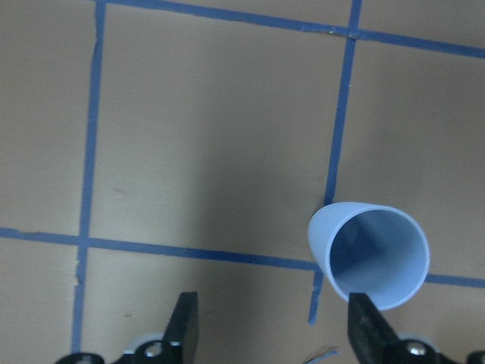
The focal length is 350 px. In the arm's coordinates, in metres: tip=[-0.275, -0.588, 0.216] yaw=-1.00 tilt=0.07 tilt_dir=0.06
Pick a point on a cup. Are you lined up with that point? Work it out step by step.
Cup: pixel (371, 249)
Going straight down, the gripper lands at: (251, 230)
Offset right in the picture ≈ 0.117 m
Offset up in the picture ≈ -0.019 m
Picture right, in the arm's axes = (cos(yaw), sin(yaw)) = (cos(-1.00), sin(-1.00)) = (0.540, -0.841)
Picture up, in the arm's axes = (-sin(yaw), cos(yaw)) = (0.841, 0.540)
Move = offset right × picture right + offset up × picture up = 0.117 × (0.540, -0.841) + (-0.019) × (0.841, 0.540) = (0.047, -0.109) m
New position = tip + move = (-0.275, -0.588) + (0.047, -0.109) = (-0.228, -0.697) m
Distance to move = √(0.047² + (-0.109)²) = 0.119 m
Lined up (within 0.02 m)? 0.119 ≥ 0.02, so no
